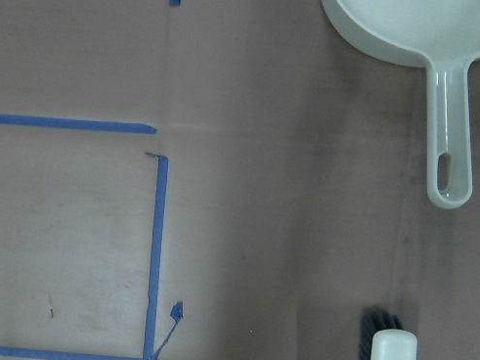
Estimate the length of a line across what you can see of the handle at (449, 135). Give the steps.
True size ≈ 3.4 cm
Edge pixels: (427, 135), (469, 135)
Apparent size = 469 - 427 = 42 px
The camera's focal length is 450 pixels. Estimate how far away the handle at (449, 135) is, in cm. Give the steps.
Distance = focal length × true size / apparent size = 450 × 3.4 / 42 = 36.4 cm
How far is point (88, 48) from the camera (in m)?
0.447
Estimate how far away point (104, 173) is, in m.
0.454
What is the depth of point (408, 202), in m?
0.444
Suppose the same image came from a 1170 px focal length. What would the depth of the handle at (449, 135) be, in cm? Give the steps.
Distance = focal length × true size / apparent size = 1170 × 3.4 / 42 = 94.7 cm
